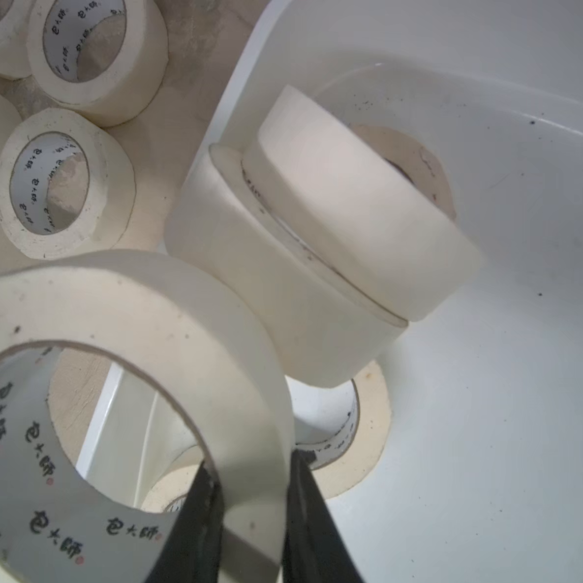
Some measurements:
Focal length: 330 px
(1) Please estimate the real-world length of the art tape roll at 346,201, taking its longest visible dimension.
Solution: approximately 10.0 centimeters
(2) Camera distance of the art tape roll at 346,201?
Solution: approximately 11.7 centimeters
